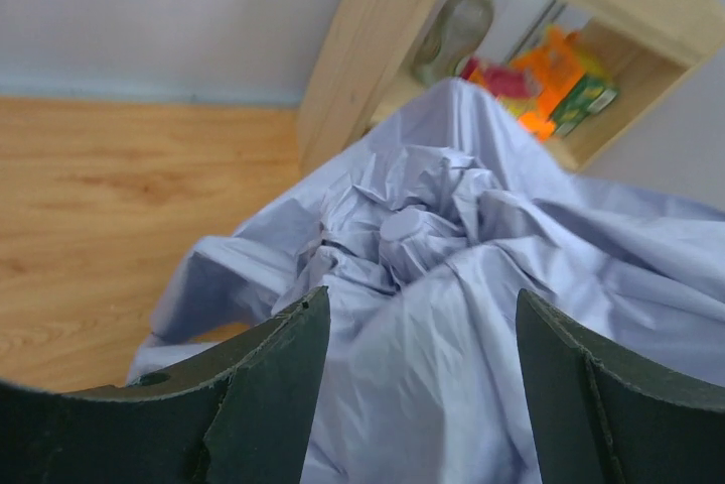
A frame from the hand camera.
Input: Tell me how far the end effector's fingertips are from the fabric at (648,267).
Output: 0.162 m
